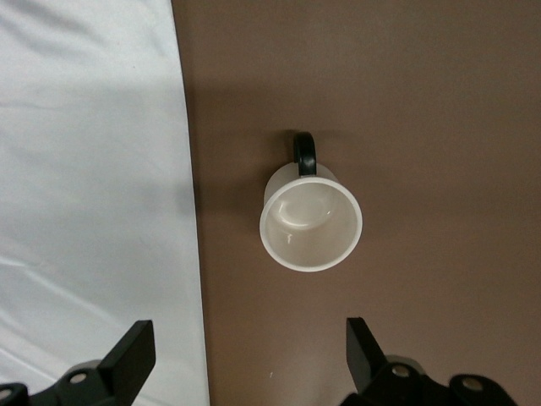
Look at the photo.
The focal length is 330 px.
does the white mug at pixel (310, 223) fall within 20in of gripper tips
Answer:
yes
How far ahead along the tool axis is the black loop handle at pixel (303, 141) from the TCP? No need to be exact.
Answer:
6in
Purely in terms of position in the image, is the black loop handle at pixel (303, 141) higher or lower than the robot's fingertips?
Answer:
higher
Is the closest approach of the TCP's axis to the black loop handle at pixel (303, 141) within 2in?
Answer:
no
